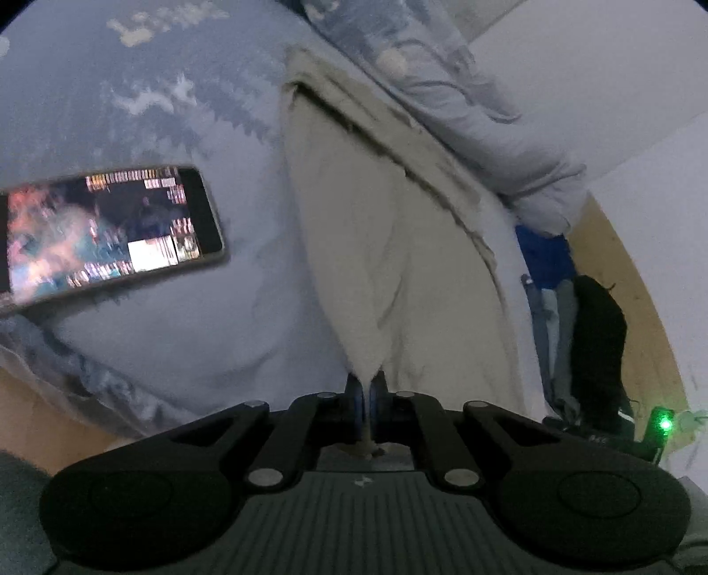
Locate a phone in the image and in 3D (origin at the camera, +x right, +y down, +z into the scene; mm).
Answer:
(110, 234), at (-137, -36, 135)

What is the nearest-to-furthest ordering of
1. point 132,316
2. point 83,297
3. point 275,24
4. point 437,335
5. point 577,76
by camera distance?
1. point 83,297
2. point 132,316
3. point 437,335
4. point 275,24
5. point 577,76

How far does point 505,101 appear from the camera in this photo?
91.9 cm

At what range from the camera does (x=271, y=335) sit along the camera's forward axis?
8.28 inches

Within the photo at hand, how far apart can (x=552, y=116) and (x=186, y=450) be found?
5.576ft

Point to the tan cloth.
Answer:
(367,247)

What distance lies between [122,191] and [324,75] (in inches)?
15.29

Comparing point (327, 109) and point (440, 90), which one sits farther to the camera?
point (440, 90)

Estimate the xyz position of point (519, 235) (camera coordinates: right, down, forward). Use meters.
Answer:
(0.524, -0.230, 1.033)

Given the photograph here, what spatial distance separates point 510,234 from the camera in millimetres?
948

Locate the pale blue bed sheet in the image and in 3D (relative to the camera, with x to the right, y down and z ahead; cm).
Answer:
(186, 319), at (-10.4, 1.0, 17.0)

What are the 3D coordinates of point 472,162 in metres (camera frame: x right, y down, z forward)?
(0.314, -0.410, 0.879)

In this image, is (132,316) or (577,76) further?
(577,76)

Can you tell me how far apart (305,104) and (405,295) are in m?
0.264

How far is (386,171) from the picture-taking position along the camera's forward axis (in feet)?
1.356

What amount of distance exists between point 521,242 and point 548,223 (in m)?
0.194

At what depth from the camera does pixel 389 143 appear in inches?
17.35

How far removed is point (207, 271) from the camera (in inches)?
7.39

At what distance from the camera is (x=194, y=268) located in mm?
180

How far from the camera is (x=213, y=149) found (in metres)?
0.231
